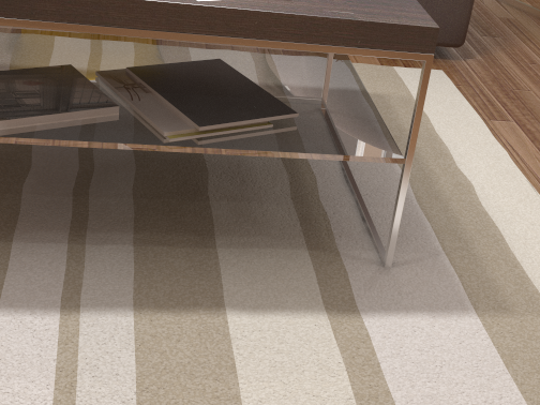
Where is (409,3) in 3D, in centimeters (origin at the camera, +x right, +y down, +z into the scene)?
(29, -41, 193)

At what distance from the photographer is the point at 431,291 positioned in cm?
200

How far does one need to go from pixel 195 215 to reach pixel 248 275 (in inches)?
10.6

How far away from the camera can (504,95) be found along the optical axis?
315 centimetres

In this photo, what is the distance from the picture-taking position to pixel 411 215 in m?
2.29

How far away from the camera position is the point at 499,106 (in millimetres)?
3055

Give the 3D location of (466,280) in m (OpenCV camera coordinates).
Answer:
(0.43, 0.17, 2.06)

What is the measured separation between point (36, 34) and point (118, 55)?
8.2 inches

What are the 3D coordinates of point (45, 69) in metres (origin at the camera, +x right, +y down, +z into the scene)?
(-0.48, -0.29, 2.11)

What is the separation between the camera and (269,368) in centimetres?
172

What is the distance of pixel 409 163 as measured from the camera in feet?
6.39

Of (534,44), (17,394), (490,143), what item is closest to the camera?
(17,394)

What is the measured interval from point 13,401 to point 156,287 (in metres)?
0.41

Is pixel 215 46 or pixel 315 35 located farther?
pixel 215 46

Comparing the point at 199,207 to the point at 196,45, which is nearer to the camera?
the point at 199,207

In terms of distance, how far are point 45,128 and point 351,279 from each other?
0.69m

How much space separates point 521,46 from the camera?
3.67m

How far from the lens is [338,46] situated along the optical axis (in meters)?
1.81

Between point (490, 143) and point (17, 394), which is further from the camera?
point (490, 143)

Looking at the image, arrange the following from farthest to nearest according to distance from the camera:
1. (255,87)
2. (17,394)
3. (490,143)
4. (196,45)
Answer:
(490,143), (196,45), (255,87), (17,394)

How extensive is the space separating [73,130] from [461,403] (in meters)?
0.90

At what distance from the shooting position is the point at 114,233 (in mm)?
2080

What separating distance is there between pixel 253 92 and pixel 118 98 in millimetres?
290
